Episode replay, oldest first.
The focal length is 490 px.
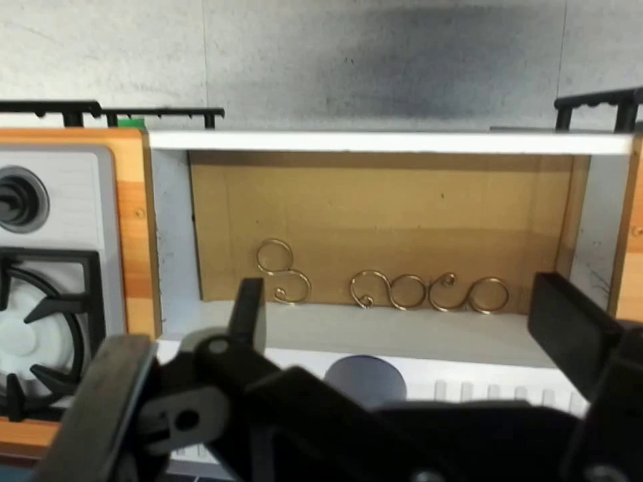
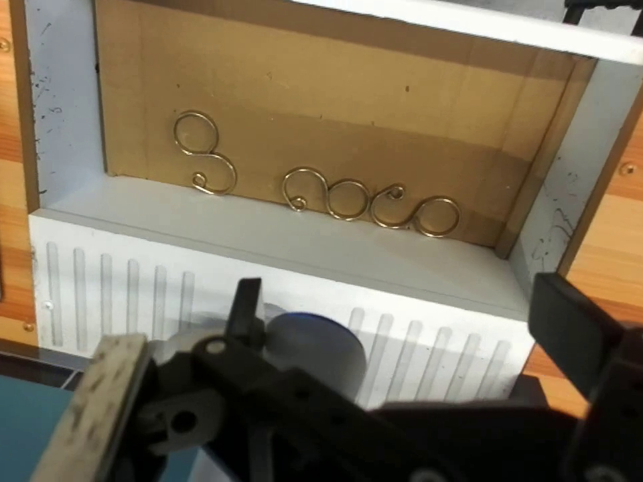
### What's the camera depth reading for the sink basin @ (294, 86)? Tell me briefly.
Roughly 35.7cm.

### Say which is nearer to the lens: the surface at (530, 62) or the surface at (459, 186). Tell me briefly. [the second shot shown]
the surface at (530, 62)

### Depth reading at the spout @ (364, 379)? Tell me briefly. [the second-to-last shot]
37.1cm from the camera.

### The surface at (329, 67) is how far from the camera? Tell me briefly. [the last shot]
Approximately 34.7cm.

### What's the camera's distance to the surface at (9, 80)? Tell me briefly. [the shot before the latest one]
The camera is 96.9cm from the surface at (9, 80).

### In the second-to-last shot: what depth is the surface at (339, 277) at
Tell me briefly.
Depth: 46.1cm.

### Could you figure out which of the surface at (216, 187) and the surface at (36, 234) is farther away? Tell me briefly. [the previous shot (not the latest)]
That would be the surface at (216, 187).

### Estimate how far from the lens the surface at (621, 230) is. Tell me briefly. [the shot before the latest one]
32.7cm or so.

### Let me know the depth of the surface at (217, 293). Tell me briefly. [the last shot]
32.7cm.

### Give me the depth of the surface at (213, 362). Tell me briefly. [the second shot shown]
That's 10.7cm.

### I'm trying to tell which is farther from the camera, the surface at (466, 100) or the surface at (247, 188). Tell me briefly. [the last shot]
That's the surface at (247, 188).

